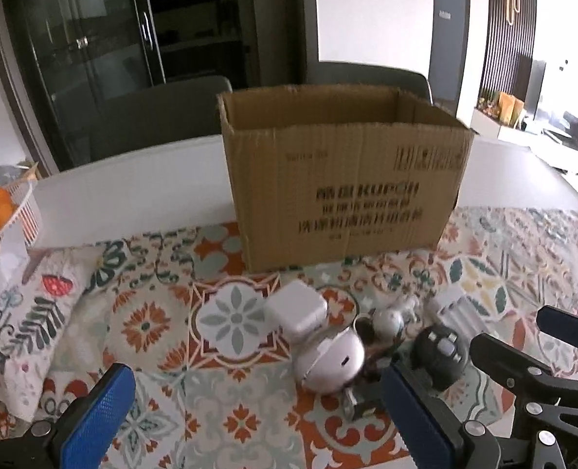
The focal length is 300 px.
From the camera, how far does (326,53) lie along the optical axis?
3.984 feet

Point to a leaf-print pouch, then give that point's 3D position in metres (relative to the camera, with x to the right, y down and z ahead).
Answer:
(27, 325), at (-0.251, 0.078, 0.196)

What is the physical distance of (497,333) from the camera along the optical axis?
0.25 metres

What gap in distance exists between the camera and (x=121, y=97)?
0.57 m

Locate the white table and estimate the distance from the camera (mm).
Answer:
(144, 194), 439 mm

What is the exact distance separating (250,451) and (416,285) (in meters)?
0.23

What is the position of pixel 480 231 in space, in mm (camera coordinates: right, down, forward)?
(277, -15, 368)

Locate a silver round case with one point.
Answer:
(332,357)

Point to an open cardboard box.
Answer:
(346, 189)

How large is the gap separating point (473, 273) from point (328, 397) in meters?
0.23

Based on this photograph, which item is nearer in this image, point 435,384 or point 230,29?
point 435,384

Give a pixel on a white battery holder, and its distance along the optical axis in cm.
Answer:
[456, 308], 26.6 cm

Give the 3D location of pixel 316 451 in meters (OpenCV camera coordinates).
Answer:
(0.025, 0.159, 0.180)

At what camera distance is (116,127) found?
58.9cm

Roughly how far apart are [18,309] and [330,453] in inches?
12.49

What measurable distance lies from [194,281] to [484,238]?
1.256ft

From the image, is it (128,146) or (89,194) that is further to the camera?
(128,146)

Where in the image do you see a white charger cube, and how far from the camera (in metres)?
(296, 311), 0.243 metres

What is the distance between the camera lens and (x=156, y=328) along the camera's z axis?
0.26 meters

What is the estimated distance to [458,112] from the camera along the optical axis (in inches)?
98.97

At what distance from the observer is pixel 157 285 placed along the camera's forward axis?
0.987 ft

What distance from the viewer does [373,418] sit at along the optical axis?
0.649 ft

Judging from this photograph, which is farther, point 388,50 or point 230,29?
point 230,29
